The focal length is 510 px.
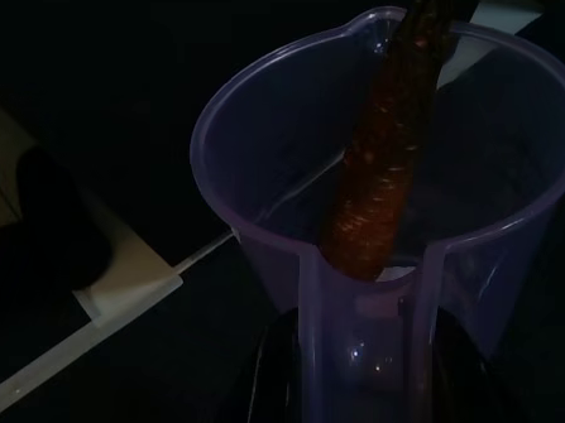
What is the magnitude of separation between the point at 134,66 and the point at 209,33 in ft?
0.167

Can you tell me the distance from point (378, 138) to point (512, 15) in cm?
76.0

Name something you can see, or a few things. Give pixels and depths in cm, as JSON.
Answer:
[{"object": "carrot", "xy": [382, 162], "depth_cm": 14.0}]

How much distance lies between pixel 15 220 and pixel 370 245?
2.167 feet

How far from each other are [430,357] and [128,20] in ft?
0.826

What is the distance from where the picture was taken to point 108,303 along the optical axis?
0.646m

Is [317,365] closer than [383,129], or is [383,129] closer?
[317,365]

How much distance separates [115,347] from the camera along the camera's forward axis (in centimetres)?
62.8

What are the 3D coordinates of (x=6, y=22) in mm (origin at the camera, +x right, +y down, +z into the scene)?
(-122, -84, 233)

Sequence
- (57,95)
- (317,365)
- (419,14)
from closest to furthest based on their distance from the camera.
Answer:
1. (317,365)
2. (419,14)
3. (57,95)

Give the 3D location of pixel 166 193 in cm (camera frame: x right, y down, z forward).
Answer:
(-10.1, -1.5, 45.0)

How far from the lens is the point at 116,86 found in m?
0.308

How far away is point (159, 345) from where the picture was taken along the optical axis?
62.4 cm

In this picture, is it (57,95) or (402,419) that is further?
(57,95)

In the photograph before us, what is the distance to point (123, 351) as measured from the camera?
2.052 feet

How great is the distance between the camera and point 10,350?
63.6 centimetres

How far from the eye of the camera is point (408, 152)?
139mm

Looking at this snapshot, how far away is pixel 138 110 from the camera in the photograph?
33.7cm
